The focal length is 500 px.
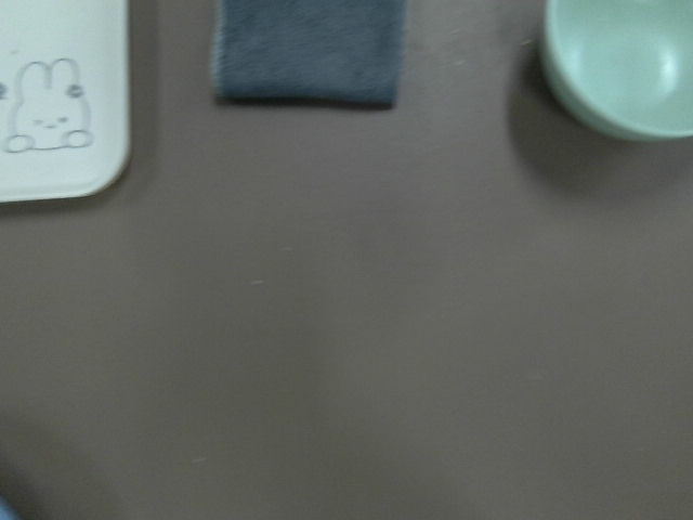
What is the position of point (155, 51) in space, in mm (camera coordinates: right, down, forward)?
(-132, -142, 344)

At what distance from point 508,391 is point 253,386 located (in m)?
0.16

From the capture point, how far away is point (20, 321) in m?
0.33

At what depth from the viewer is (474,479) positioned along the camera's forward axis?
12.40 inches

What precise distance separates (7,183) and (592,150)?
0.39 m

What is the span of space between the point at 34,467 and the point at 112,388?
72 millimetres

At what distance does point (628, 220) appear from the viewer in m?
0.32

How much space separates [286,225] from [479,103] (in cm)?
15.2

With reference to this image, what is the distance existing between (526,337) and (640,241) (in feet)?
0.32

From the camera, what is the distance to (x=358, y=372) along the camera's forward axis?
0.32 meters

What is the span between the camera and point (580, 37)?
32.0 centimetres

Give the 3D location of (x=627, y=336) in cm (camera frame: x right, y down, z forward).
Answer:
(17.8, 5.0, 31.8)

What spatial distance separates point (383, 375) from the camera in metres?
0.32

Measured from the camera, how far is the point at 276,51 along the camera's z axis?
328mm

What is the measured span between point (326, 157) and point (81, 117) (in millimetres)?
169

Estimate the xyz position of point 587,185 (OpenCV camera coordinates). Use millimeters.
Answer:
(156, -47, 326)

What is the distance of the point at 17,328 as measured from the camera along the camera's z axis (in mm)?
334

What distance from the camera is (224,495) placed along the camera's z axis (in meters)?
0.32
